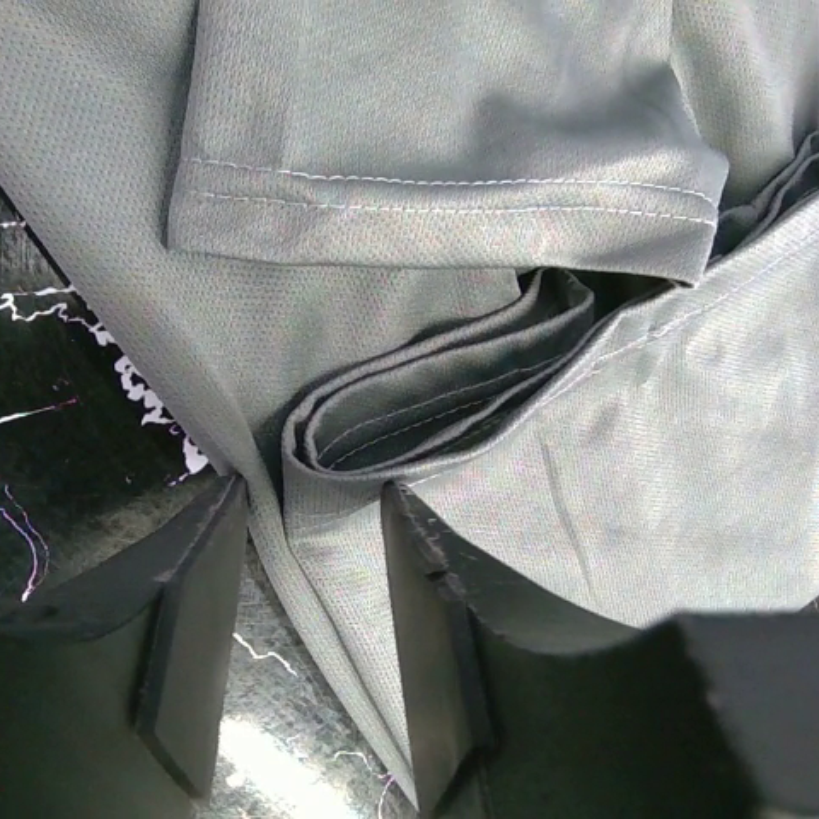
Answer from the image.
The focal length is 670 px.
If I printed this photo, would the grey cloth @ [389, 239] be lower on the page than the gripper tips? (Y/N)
N
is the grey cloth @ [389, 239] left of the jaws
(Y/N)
N
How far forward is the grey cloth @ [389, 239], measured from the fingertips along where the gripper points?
about 3.2 centimeters
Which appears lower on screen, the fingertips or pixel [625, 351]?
the fingertips
